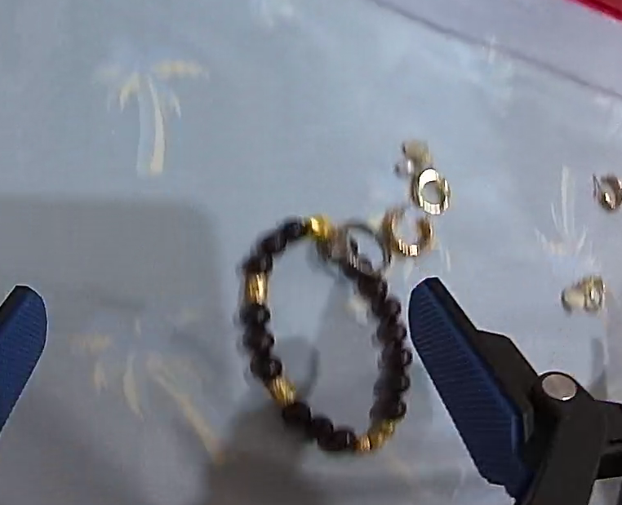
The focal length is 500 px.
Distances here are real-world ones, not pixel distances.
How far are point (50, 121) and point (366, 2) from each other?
0.491 feet

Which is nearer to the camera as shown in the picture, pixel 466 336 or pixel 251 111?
pixel 466 336

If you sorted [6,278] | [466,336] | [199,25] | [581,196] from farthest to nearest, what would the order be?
[581,196] > [199,25] > [6,278] > [466,336]

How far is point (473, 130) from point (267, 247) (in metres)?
0.11

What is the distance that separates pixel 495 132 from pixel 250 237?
119 mm

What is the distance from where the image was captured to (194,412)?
0.14 m

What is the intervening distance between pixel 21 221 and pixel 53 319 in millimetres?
33

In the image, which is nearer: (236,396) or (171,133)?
(236,396)

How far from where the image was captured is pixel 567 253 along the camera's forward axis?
195mm

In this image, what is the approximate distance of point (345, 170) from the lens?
177 mm

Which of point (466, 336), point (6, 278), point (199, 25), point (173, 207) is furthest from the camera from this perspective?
point (199, 25)

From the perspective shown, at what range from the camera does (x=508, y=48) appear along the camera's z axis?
0.23m

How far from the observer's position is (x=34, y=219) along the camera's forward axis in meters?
0.14

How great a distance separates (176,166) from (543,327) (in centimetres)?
14.8

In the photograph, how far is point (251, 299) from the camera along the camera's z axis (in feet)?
0.49

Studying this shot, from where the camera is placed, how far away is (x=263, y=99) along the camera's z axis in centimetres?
17.7

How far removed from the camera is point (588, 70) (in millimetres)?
247

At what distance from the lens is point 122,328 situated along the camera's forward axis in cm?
13.8

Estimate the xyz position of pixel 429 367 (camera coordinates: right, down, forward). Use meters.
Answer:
(0.028, 0.027, 0.113)

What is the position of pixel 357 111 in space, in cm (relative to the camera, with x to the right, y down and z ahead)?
(1.8, -5.3, 18.7)

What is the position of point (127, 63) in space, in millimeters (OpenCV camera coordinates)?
(-67, -69, 166)

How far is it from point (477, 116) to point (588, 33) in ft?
0.47

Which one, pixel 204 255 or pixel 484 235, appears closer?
pixel 204 255
